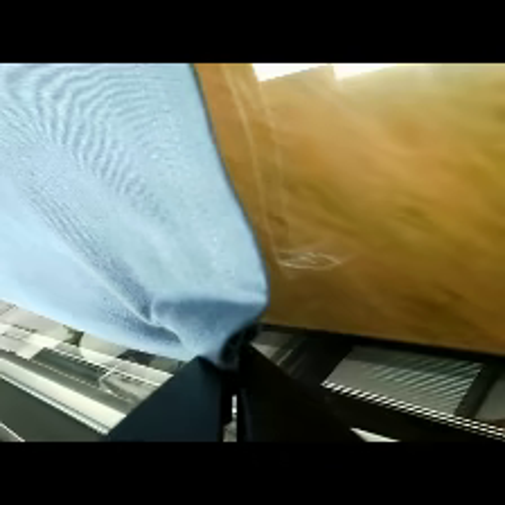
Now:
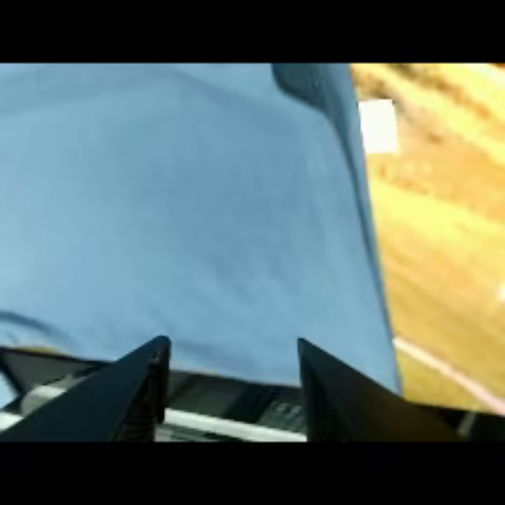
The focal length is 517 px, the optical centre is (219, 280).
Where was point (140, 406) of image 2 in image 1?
on the gripper
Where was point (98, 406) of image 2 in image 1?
on the gripper
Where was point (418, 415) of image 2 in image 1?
on the gripper
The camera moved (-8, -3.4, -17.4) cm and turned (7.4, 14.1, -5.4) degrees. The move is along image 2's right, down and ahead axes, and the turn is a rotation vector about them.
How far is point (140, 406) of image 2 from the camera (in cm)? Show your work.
Match in image 1: it moves with the camera, so can't triangulate
Depth ~ 13.2 cm
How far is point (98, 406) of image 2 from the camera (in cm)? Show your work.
Match in image 1: it moves with the camera, so can't triangulate
Depth ~ 11.1 cm
